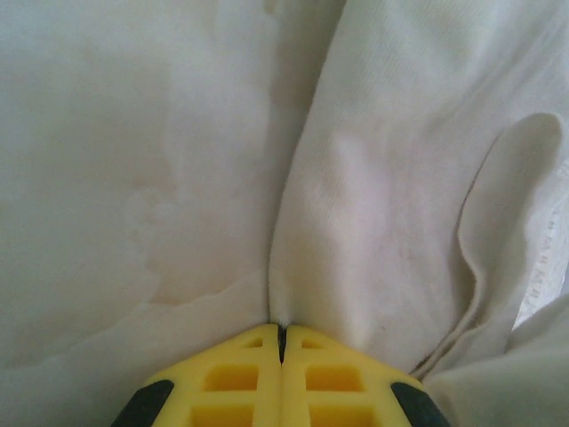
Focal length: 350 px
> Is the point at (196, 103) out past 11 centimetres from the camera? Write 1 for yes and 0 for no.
0
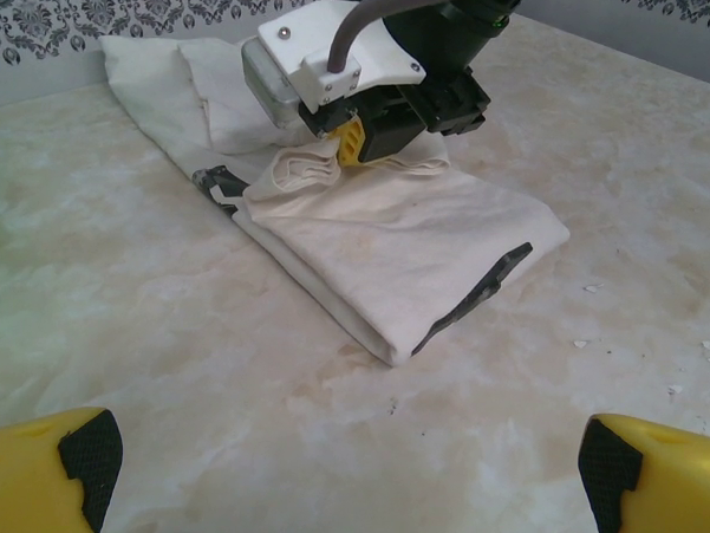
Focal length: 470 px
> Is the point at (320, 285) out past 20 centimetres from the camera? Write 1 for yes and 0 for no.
1
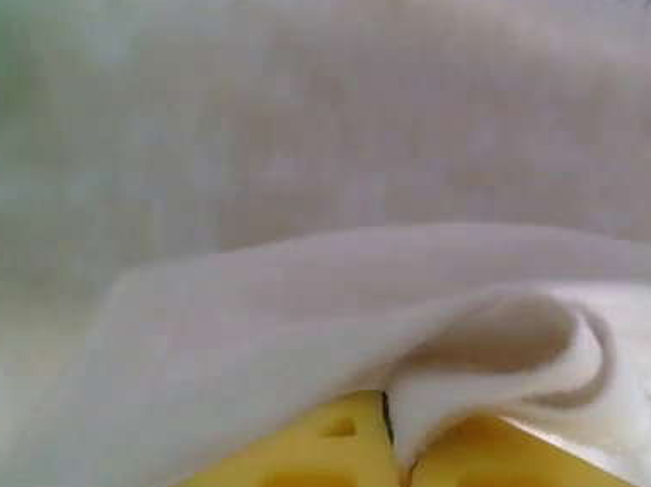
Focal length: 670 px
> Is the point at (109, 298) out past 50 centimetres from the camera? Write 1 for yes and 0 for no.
0
